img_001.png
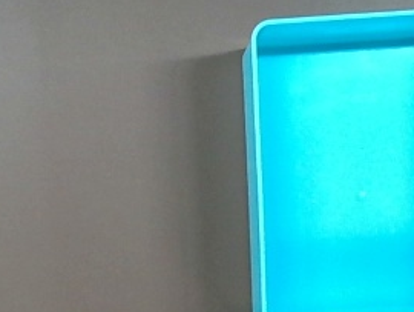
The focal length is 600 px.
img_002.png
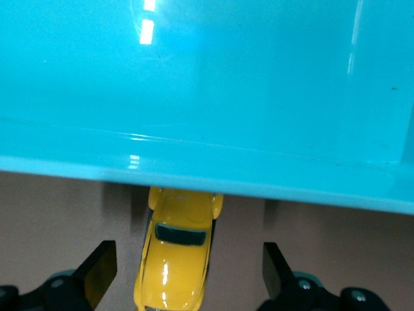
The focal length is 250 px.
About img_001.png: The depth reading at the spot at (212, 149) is 59 centimetres.
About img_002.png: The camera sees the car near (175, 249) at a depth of 15 centimetres.
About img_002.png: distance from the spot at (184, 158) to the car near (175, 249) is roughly 6 centimetres
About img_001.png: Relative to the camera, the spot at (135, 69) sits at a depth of 58 centimetres.
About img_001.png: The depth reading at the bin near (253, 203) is 56 centimetres.
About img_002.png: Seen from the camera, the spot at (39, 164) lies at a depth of 8 centimetres.
